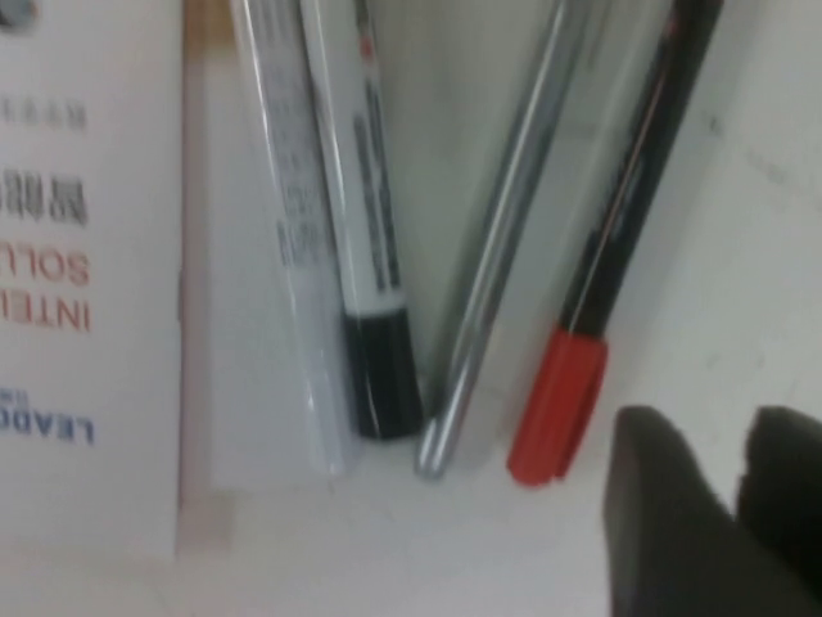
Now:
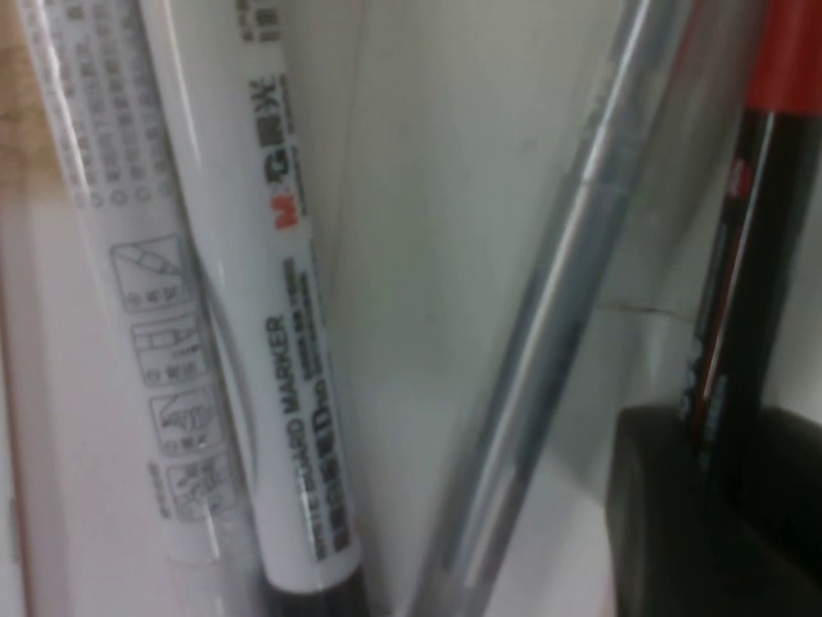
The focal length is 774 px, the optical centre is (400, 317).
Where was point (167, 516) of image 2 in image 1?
[287, 263]
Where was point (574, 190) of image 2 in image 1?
[542, 56]
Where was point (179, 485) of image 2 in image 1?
[296, 239]
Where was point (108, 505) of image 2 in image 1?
[237, 286]
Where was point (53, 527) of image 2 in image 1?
[199, 303]
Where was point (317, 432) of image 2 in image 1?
[382, 202]
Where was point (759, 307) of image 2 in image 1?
[654, 120]
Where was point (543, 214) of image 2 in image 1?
[523, 73]
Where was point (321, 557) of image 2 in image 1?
[382, 289]
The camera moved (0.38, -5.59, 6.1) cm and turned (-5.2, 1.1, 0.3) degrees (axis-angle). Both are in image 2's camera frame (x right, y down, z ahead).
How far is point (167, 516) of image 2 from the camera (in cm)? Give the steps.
Match in image 1: (287, 263)
Lens distortion: small
With the camera's turn undone = (287, 263) rotated by (5.2, -1.1, -0.3) degrees = (270, 192)
Shift in y = 192 - 516 = -324 px
Pixels from centre = 192 - 317 = -125 px
Depth = (focal length * move down - pixels from centre * move ahead) / shift = (774 * (-5.59) - (-125) * 6.1) / (-324) = (-4326.66 - (-762.5)) / (-324) = -3564.16 / (-324) = 11.0 cm
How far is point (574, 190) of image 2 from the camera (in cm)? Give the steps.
Match in image 1: (542, 56)
Lens distortion: small
With the camera's turn undone = (542, 56) rotated by (5.2, -1.1, -0.3) degrees = (530, -25)
Shift in y = -25 - 190 = -215 px
Pixels from centre = -25 - 317 = -342 px
Depth = (focal length * move down - pixels from centre * move ahead) / shift = (774 * (-5.59) - (-342) * 6.1) / (-215) = (-4326.66 - (-2086.2)) / (-215) = -2240.46 / (-215) = 10.4 cm
